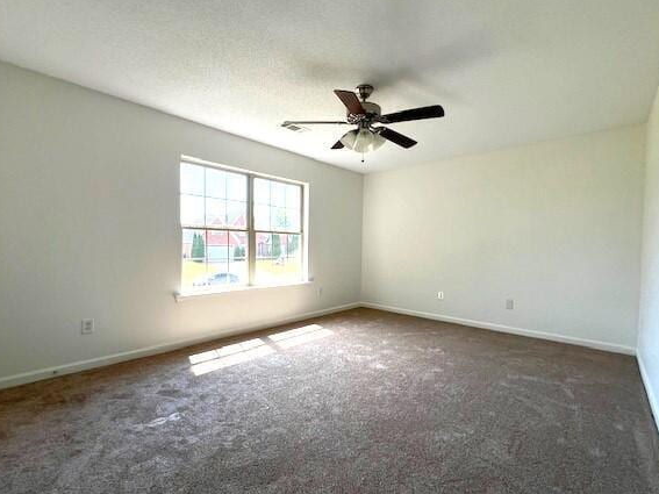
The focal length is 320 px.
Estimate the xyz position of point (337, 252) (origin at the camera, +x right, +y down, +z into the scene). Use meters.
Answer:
(0.16, 0.11, 5.50)

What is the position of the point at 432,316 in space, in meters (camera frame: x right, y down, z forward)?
(1.67, 1.12, 5.00)

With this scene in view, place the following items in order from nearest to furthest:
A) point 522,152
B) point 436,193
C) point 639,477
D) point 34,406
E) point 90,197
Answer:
point 639,477 → point 34,406 → point 90,197 → point 522,152 → point 436,193

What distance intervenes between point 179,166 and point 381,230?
3401 mm

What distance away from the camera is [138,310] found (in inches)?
131

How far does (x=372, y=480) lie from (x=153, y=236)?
306 cm

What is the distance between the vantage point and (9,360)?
265cm

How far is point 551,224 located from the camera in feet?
12.8

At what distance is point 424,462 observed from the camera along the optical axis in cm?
171

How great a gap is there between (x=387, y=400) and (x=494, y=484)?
0.95 m

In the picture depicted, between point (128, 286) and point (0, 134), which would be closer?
point (0, 134)

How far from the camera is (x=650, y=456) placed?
5.68ft

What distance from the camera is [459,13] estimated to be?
1.86m

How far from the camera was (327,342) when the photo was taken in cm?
382

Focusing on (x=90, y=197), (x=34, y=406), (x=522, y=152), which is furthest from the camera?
(x=522, y=152)

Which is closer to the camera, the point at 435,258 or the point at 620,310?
the point at 620,310

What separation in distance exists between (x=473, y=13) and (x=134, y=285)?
363 cm

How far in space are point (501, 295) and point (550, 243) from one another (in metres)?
0.92

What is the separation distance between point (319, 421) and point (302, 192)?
357 cm

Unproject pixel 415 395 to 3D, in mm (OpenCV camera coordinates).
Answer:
(691, 1187, 2476)

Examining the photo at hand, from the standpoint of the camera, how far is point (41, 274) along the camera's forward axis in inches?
110

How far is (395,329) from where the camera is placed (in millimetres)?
4391

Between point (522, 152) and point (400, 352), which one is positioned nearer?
point (400, 352)
